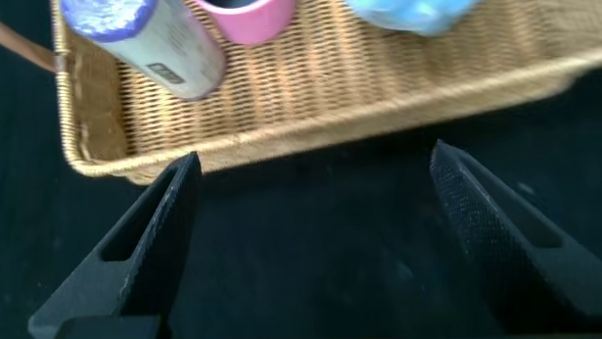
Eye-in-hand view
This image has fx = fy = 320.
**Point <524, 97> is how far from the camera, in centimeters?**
approximately 25.4 centimeters

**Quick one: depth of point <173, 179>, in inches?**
approximately 4.0 inches

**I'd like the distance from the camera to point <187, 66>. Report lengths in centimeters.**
approximately 23.4 centimeters

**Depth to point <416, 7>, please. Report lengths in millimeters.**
approximately 216 millimeters

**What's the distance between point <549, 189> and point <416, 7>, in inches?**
approximately 6.9 inches

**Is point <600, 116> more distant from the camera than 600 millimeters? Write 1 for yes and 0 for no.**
0

